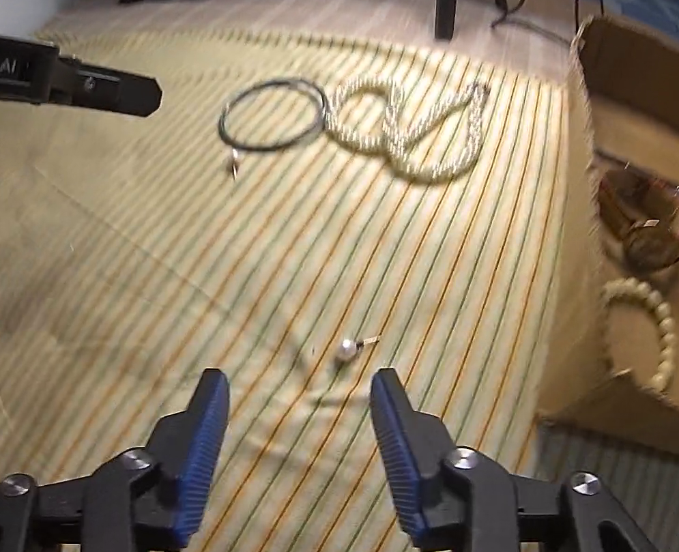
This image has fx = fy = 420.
Question: Range to point (15, 203)? Round it.
Answer: approximately 0.23 m

Question: If you stretched a string from point (15, 203) straight to point (21, 321), how long would it be? Round it.
Answer: approximately 0.10 m

Question: Is point (21, 321) at less than 0.4 m from the camera? True or false?
Answer: true

Question: I want to know how far point (207, 283) is from point (12, 172). Round it.
Answer: approximately 0.22 m

Question: Distance of point (503, 404) from camera < 0.077 m? True or false?
Answer: false

Question: Which is closer to the camera if you compare point (417, 142) and point (207, 283)?
Answer: point (207, 283)

Question: What distance separates point (178, 56) from point (503, 404)? Round it.
Answer: approximately 0.34 m

Question: Of point (178, 56) and point (12, 172), which is a longer way from the camera?
Answer: point (178, 56)

